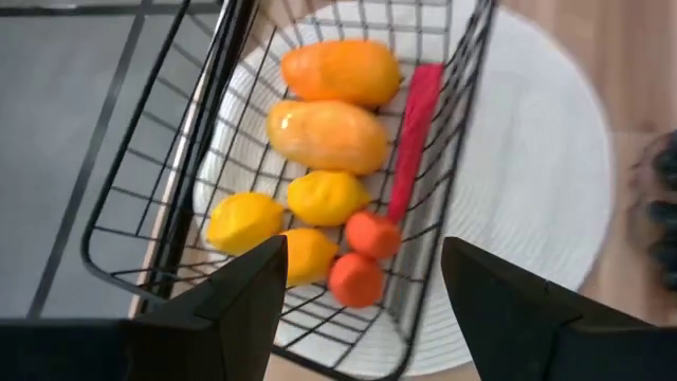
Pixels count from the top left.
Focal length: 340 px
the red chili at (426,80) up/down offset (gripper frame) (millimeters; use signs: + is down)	-45
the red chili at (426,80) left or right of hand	right
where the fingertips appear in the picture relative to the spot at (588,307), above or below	above
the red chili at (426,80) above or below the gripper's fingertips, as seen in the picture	above
